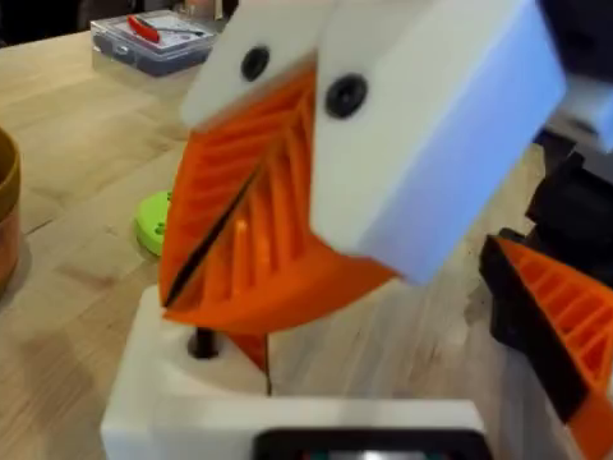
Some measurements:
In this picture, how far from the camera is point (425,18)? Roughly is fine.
The camera is 11 centimeters from point (425,18).
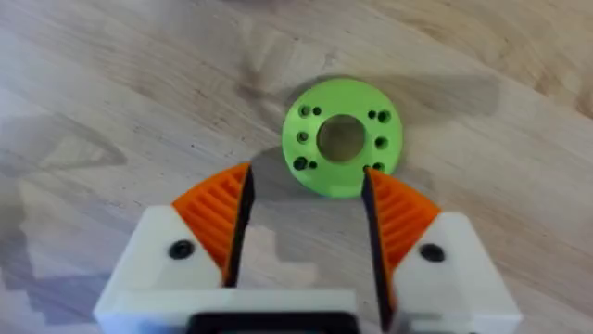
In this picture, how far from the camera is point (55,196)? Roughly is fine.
The camera is 29 centimeters from point (55,196).
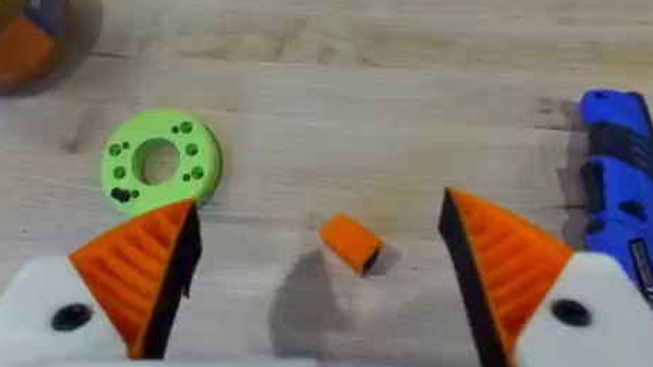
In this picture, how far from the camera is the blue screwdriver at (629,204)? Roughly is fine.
The camera is 35 centimeters from the blue screwdriver at (629,204).
